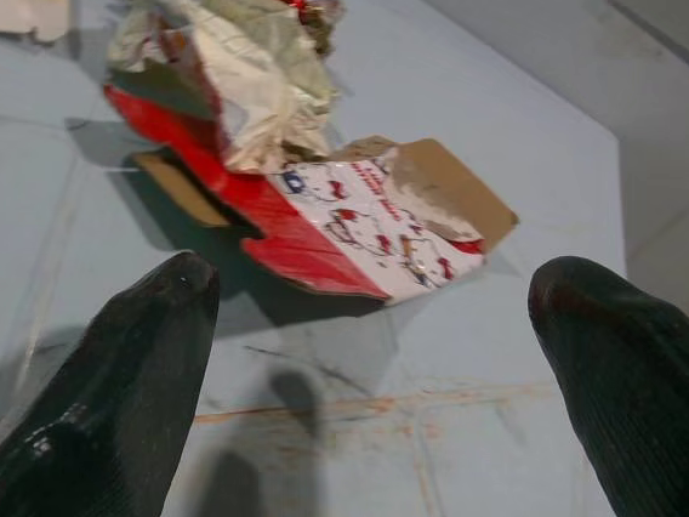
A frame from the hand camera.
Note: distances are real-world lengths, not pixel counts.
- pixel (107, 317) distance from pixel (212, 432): 2.6 inches
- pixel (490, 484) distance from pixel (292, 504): 2.8 inches
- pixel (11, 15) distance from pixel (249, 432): 7.4 inches
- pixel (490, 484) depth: 6.3 inches
